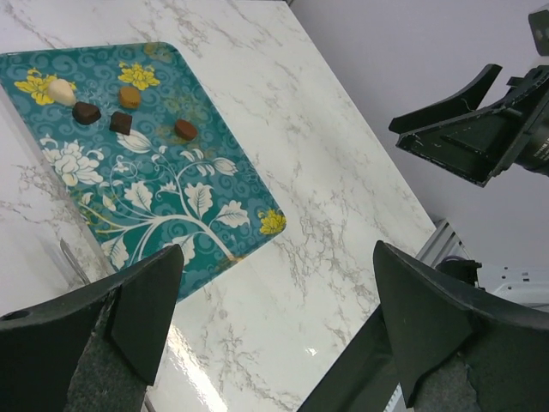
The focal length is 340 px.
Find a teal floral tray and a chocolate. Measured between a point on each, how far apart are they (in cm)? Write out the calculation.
Teal floral tray: pixel (149, 190), depth ≈ 46.1 cm
Chocolate: pixel (87, 113), depth ≈ 43.8 cm
Difference across the image ≈ 12.5 cm
Depth difference = 46.1 - 43.8 = 2.3 cm
Total distance = √(difference across the image² + depth difference²) = √(12.5² + 2.3²) = 12.7 cm
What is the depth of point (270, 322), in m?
0.491
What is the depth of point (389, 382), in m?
0.564
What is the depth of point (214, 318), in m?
0.448
